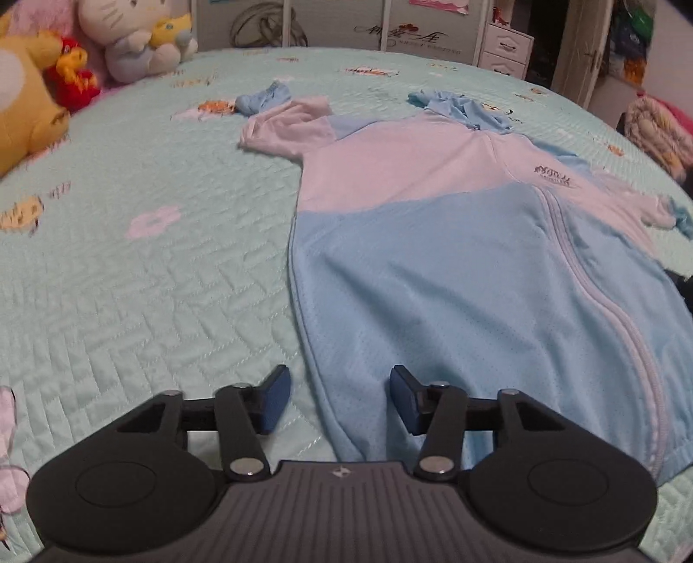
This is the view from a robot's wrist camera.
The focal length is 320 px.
**Question:** How far from the camera would you say the surface at (x=481, y=53) is? Reply in plain English.
**Answer:** It's roughly 161.6cm from the lens.

**Question:** Judging from the image, how far is the surface at (x=448, y=47) from the surface at (x=481, y=53)? Reply in plain English.
**Answer:** Somewhere around 24.4cm.

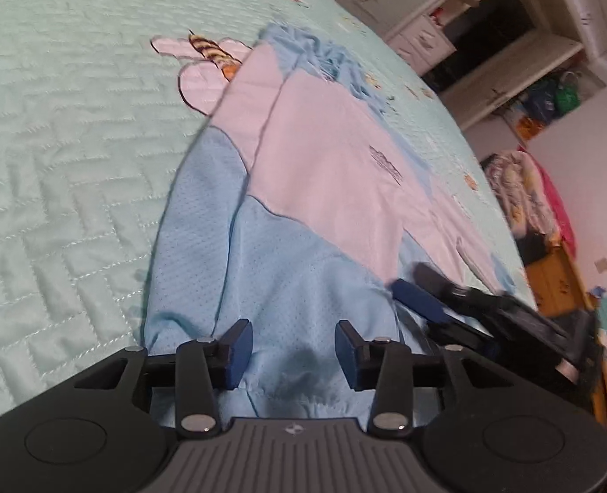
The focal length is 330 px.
**Question:** How far from the camera would you say the surface at (x=351, y=83) is? Reply in plain English.
**Answer:** It's roughly 43.9cm from the lens.

**Question:** Judging from the image, how far is the surface at (x=247, y=75) from the surface at (x=498, y=252)? Reply in plain English.
**Answer:** Somewhere around 71.4cm.

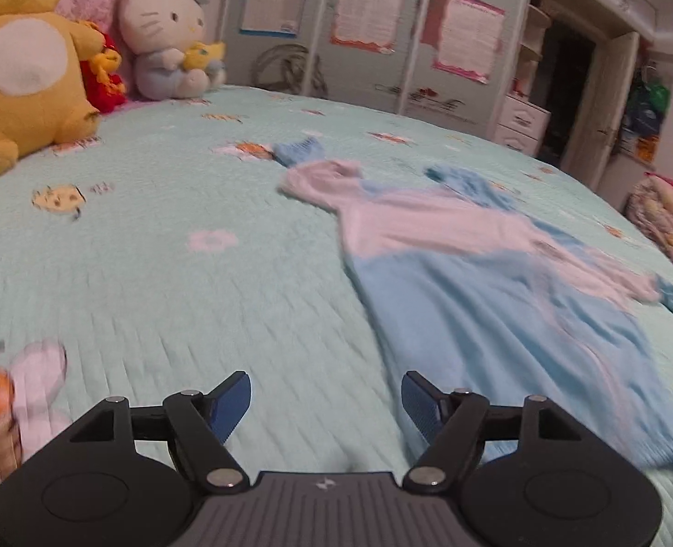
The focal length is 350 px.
**Question:** How far from the camera would you say the surface at (x=447, y=135) is? Reply in plain English.
**Answer:** It's roughly 120.2cm from the lens.

**Question:** Judging from the image, how far is the surface at (x=565, y=69) from the surface at (x=476, y=308)? Reply in plain English.
**Answer:** Somewhere around 481.0cm.

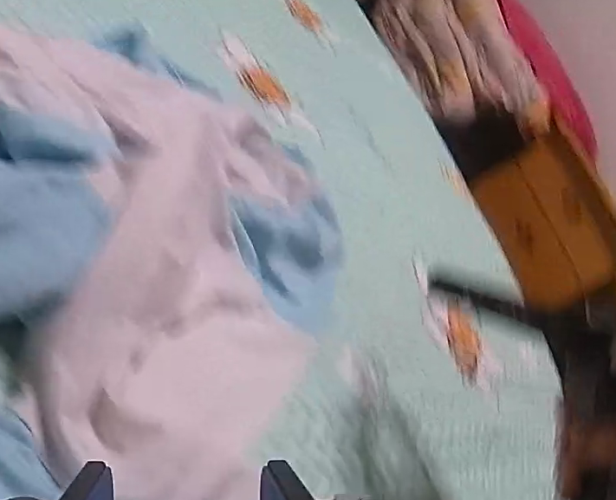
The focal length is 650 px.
**Question:** How far from the camera would you say the surface at (x=391, y=443) is? Reply in plain English.
**Answer:** It's roughly 42.5cm from the lens.

**Question:** Judging from the image, how far is the surface at (x=440, y=54) from the surface at (x=18, y=278)? Reply in plain English.
**Answer:** Somewhere around 162.0cm.

